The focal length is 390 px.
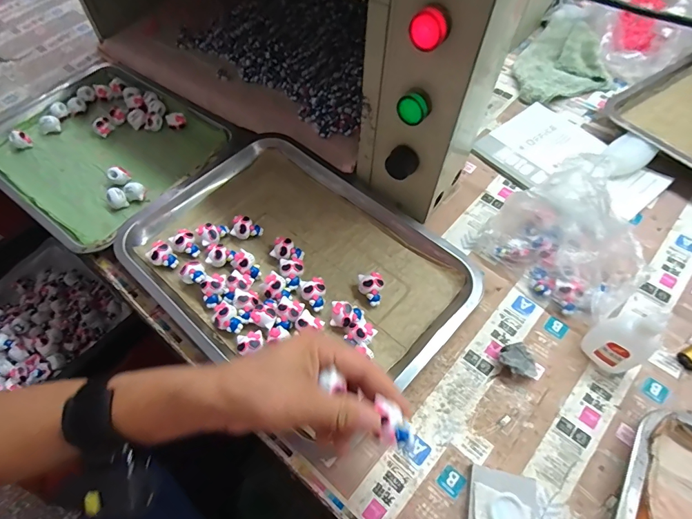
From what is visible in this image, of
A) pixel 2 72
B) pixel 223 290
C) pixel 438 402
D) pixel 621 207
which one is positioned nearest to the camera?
pixel 438 402

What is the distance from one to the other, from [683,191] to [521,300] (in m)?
0.264

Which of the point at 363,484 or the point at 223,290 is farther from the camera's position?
the point at 223,290

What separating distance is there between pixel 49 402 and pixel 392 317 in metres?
0.299

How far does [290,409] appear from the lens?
244mm

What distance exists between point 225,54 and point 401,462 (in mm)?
631

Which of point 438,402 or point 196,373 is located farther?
point 438,402

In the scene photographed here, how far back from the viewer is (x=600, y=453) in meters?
0.350

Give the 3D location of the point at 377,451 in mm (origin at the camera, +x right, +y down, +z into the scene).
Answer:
(26, 168, 336)

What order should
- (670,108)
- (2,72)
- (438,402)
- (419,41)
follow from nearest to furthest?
(419,41), (438,402), (670,108), (2,72)

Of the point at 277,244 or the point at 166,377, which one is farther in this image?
the point at 277,244

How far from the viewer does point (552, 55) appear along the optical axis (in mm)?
634

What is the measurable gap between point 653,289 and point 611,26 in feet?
1.386

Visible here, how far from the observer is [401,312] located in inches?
16.21

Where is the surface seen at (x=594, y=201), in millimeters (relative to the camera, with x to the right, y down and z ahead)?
(231, -52, 397)

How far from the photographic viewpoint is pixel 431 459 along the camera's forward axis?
1.102ft

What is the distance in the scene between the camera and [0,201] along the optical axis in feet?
3.146

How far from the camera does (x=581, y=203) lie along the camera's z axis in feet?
1.317

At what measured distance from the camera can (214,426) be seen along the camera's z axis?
261 mm

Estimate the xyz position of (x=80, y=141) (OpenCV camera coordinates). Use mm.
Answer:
(-394, -173, 566)

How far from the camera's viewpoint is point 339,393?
267 mm

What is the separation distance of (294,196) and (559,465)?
384 mm

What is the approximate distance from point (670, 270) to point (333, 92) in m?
0.450
